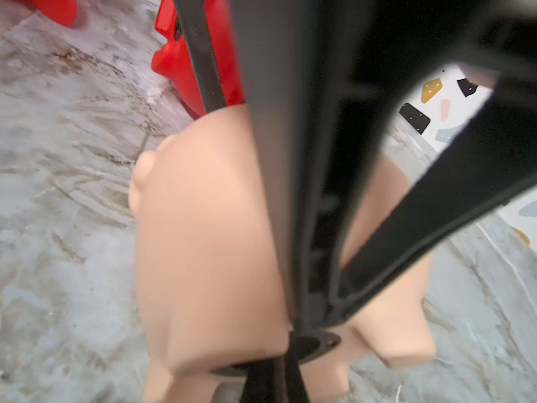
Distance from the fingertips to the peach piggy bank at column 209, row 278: 4.5 centimeters.
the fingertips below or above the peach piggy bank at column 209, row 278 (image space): Below.
